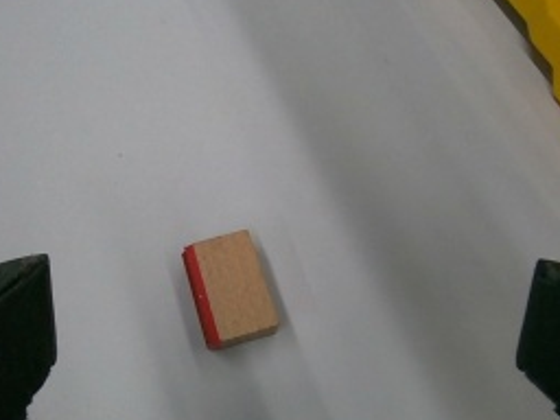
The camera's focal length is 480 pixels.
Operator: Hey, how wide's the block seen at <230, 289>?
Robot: About 2.5 cm.
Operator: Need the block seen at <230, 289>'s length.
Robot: About 3.6 cm.
